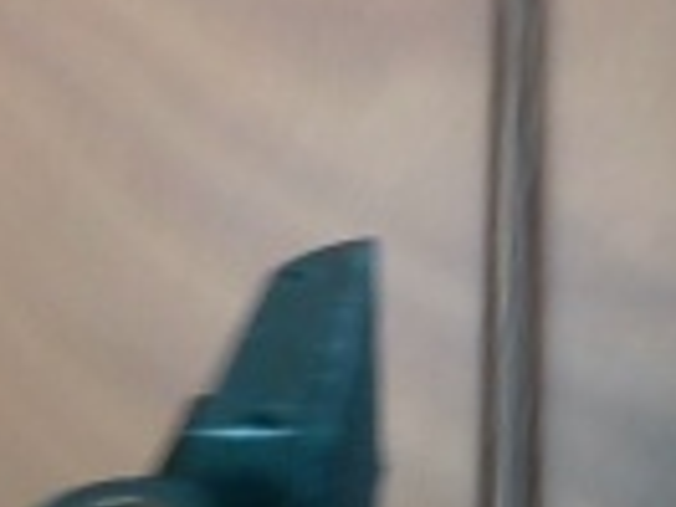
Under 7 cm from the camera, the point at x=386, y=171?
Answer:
No.
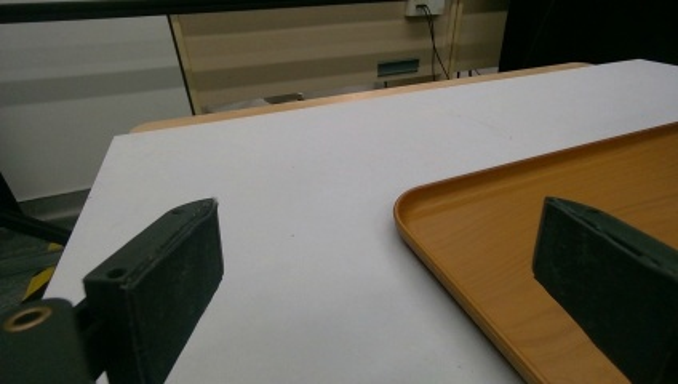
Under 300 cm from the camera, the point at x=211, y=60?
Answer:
Yes.
